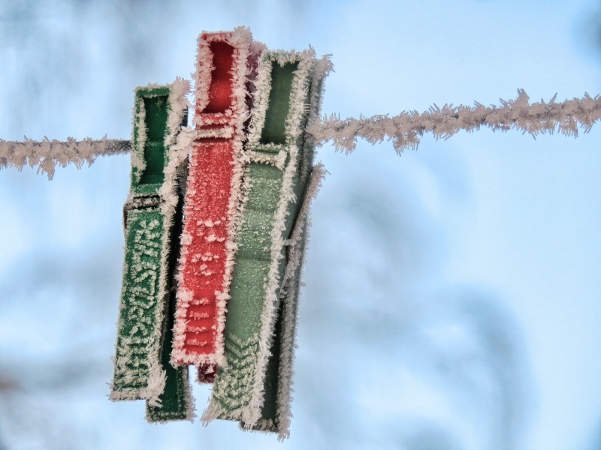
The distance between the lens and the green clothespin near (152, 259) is 198 mm.
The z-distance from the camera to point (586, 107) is 166 mm.
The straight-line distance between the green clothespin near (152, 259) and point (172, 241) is 6 mm.
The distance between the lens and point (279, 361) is 203 mm.
